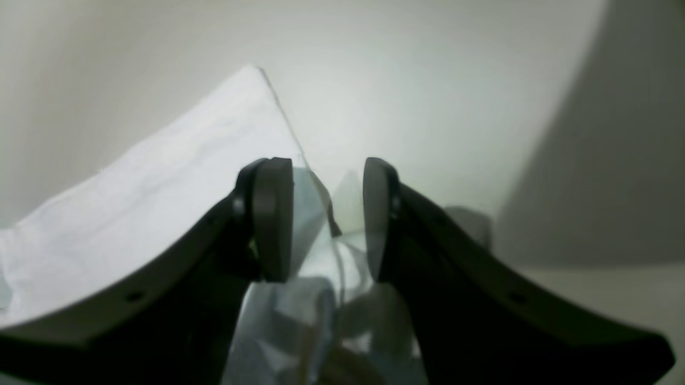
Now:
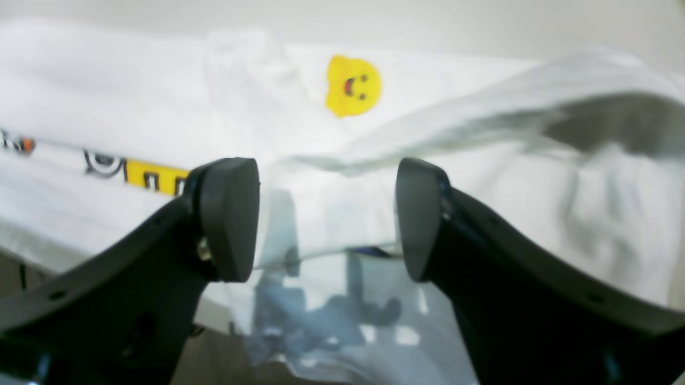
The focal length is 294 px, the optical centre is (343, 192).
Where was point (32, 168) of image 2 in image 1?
out of view
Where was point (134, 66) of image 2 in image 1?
out of view
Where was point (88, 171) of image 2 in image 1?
out of view
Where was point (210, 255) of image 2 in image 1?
on the gripper
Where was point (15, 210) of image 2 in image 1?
out of view
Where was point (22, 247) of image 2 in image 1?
out of view
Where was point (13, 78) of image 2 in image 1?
out of view
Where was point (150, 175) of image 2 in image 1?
out of view
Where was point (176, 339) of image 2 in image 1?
on the gripper
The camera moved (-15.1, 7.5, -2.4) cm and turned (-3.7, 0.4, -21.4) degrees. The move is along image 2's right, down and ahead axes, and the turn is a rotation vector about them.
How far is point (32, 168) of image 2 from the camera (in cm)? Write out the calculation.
Match in image 1: out of view, so can't triangulate
Depth by eye ≈ 20.3 cm
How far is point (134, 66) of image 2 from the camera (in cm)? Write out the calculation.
Match in image 1: out of view, so can't triangulate
Depth by eye ≈ 19.9 cm
